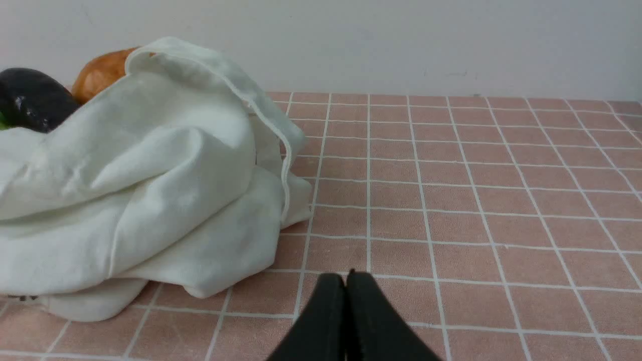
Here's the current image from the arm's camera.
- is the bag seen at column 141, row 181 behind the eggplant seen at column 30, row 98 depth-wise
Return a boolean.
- False
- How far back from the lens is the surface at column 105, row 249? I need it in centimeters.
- 24.4 cm.
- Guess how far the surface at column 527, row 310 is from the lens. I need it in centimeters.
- 31.6 cm.
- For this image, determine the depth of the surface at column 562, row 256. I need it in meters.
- 0.359 m.
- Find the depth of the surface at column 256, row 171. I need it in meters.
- 0.311 m.
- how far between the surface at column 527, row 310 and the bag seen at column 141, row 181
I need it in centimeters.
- 26.6 cm.
